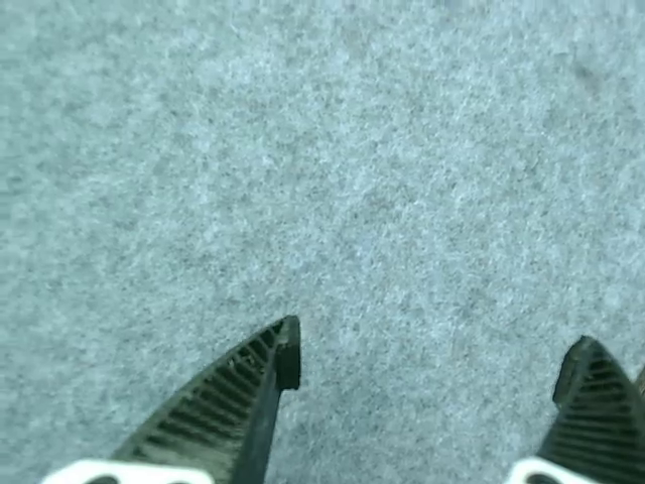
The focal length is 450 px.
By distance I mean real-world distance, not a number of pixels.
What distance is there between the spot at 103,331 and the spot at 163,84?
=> 3.1 inches
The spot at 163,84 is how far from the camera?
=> 5.8 inches
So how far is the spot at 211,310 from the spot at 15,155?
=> 2.8 inches
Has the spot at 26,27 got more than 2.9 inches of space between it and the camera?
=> Yes
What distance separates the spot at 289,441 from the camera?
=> 5.6 inches
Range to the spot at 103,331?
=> 5.3 inches
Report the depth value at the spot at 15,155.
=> 5.2 inches
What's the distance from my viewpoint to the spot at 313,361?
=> 5.8 inches
